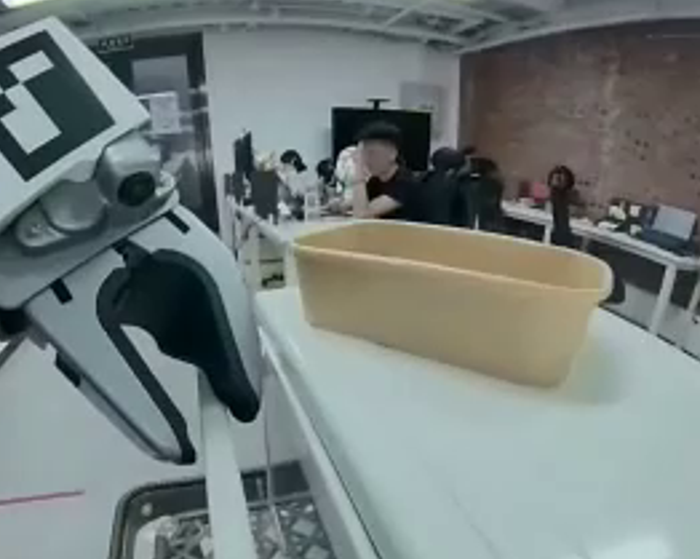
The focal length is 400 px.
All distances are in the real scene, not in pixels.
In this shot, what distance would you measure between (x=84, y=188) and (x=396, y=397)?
0.542 feet

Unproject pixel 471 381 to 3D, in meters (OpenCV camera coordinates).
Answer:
(0.060, 0.046, 0.195)

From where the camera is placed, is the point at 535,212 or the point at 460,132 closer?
the point at 535,212

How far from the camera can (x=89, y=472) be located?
1.325 m

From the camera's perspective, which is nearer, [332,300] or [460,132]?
[332,300]

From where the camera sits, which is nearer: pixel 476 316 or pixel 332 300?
pixel 476 316

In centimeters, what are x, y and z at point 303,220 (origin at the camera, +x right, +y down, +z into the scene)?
(-23.7, -31.0, 219.0)

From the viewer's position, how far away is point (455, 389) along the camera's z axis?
186 millimetres

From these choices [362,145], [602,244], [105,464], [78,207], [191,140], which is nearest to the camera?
[78,207]

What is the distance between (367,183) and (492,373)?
219.6 centimetres

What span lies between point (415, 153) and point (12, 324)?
5.486m

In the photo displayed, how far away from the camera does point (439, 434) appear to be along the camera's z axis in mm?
155

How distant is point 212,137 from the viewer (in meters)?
4.971

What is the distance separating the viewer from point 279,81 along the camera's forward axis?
5033 millimetres

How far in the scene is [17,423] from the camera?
1.608 metres

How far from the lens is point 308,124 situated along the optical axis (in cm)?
523.1

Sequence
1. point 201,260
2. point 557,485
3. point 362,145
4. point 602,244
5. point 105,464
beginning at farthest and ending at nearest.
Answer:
point 602,244 → point 362,145 → point 105,464 → point 201,260 → point 557,485

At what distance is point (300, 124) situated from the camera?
5.201 m

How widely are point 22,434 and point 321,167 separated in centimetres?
397.5

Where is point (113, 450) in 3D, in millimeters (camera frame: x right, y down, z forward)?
(-1050, 709, 1469)

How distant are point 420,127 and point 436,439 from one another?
555.7cm

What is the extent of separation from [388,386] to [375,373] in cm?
1.3

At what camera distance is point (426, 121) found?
532.0cm
